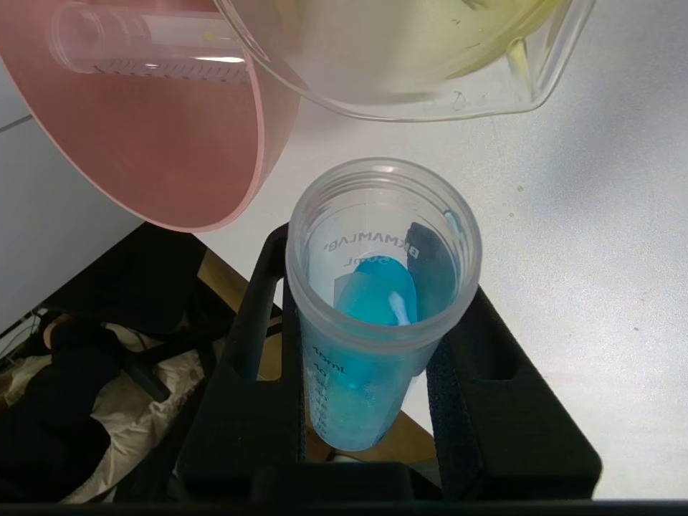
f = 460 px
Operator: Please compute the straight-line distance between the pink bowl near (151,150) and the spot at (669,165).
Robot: around 23.5 cm
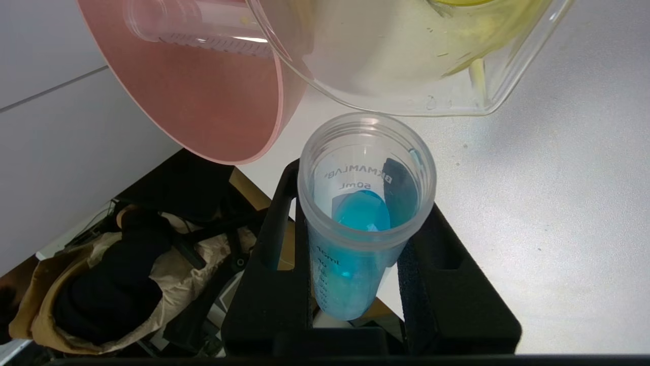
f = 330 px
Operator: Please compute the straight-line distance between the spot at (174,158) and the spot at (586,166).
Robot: around 86.4 cm
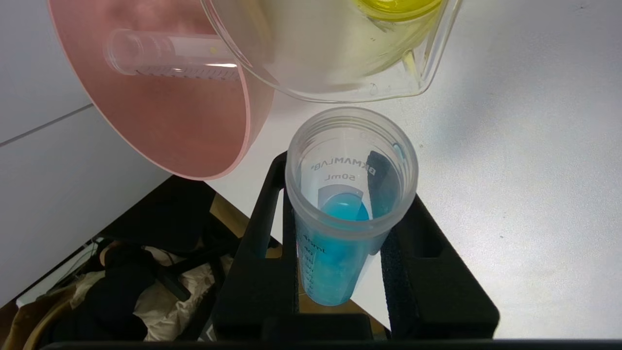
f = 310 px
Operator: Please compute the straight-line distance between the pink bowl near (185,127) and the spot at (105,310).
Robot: around 73.7 cm
